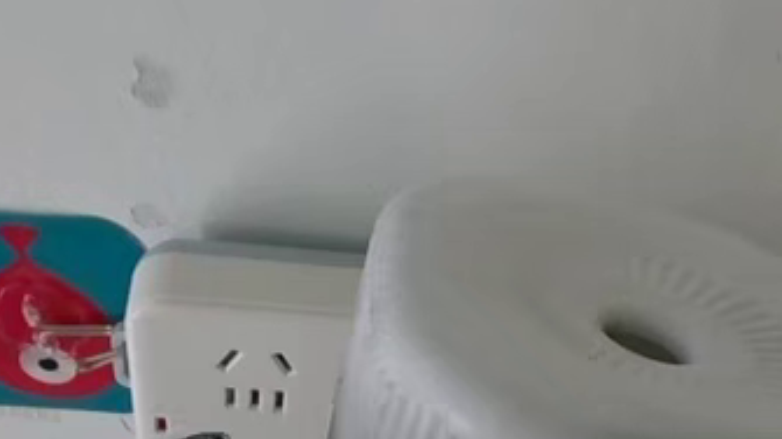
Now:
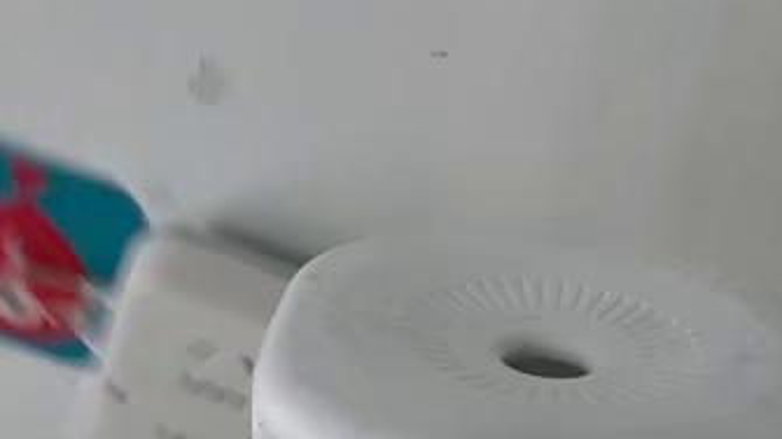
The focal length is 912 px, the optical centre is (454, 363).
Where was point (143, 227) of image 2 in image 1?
[144, 254]
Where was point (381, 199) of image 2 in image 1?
[362, 156]
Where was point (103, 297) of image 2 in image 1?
[119, 332]
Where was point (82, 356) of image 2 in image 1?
[129, 400]
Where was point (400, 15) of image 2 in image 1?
out of view
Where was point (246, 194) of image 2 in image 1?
[228, 191]
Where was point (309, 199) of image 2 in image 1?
[290, 178]
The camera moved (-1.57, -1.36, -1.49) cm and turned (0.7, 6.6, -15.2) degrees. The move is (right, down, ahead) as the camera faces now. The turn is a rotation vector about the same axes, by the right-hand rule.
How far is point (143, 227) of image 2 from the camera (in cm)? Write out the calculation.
In image 1: (144, 254)
Lens distortion: small
Without the rotation = (144, 254) rotated by (-0.7, -6.6, 15.2) degrees = (64, 165)
Parallax in x = 64 − 143 = -79 px
Pixels from centre = 64 − 454 = -390 px
Depth = (focal length × move right − pixels from centre × move ahead) ÷ parallax = (912 × (-1.57) − (-390) × (-1.49)) ÷ (-79) = (-1431.84 − 581.1) ÷ (-79) = -2012.94 ÷ (-79) = 25.5 cm
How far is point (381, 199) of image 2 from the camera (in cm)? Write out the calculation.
In image 1: (362, 156)
Lens distortion: small
Without the rotation = (362, 156) rotated by (-0.7, -6.6, 15.2) degrees = (313, 134)
Parallax in x = 313 − 381 = -68 px
Pixels from centre = 313 − 454 = -141 px
Depth = (focal length × move right − pixels from centre × move ahead) ÷ parallax = (912 × (-1.57) − (-141) × (-1.49)) ÷ (-68) = (-1431.84 − 210.09) ÷ (-68) = -1641.93 ÷ (-68) = 24.1 cm
